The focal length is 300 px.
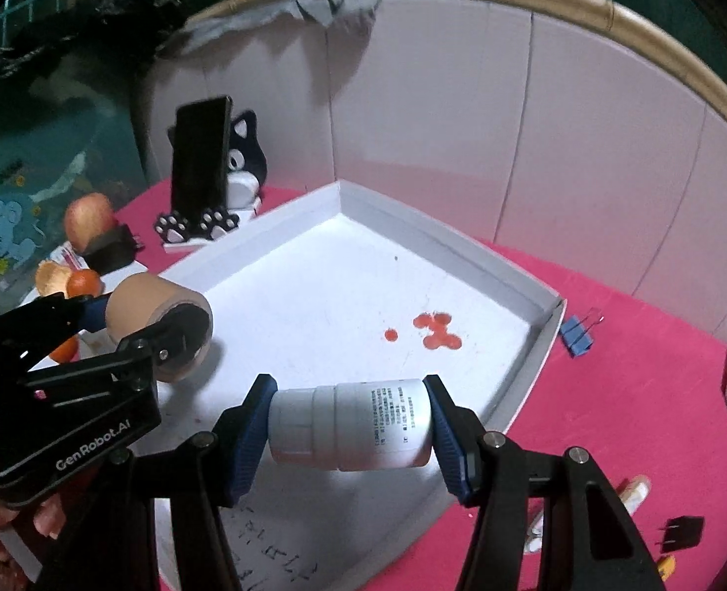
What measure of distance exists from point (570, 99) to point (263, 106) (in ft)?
1.078

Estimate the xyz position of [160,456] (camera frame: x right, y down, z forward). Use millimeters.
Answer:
(-57, 46, 63)

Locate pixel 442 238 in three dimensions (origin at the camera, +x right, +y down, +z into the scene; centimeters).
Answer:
(6.9, -5.0, 25.7)

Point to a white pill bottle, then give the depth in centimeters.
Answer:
[351, 430], 9.6 centimeters

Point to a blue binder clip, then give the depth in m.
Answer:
[579, 332], 0.206 m

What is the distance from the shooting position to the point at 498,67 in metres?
0.188

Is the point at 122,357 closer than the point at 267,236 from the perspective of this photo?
Yes

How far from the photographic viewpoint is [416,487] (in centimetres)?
14.6

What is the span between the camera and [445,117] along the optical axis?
242 mm

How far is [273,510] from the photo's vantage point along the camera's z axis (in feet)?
0.440

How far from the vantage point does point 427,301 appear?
24.3 centimetres

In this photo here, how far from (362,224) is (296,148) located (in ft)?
0.427

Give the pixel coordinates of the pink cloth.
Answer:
(647,362)

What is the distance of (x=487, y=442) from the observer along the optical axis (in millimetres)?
74

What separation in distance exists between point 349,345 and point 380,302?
0.048 m

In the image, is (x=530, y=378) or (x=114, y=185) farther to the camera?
(x=114, y=185)

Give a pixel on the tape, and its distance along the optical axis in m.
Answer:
(152,320), 0.117 m

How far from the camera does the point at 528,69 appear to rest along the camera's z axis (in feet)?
0.579

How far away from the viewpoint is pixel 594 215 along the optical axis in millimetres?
230

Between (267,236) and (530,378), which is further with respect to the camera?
(267,236)

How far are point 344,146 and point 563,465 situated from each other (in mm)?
331
